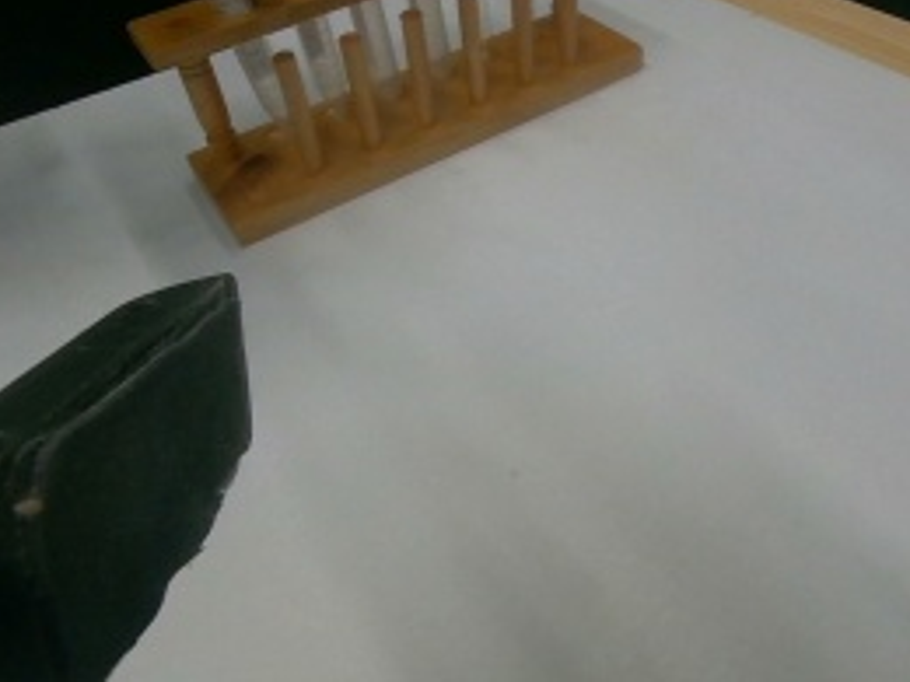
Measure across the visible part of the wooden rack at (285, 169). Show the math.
Actual span ~ 19.9 cm
Edge pixels: (205, 127), (574, 4)
Span in pixels = sqrt((574 - 205)**2 + (127 - 4)**2) = 389 px
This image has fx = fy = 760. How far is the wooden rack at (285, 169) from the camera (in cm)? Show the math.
Distance from the camera = focal length * actual span / span in pixels = 760 * 19.9 / 389 = 38.9 cm
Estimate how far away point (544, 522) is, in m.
0.238
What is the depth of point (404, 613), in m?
0.220
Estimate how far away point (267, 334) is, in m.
0.301
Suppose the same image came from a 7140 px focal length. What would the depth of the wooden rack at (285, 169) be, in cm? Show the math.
Distance from the camera = focal length * actual span / span in pixels = 7140 * 19.9 / 389 = 365.3 cm
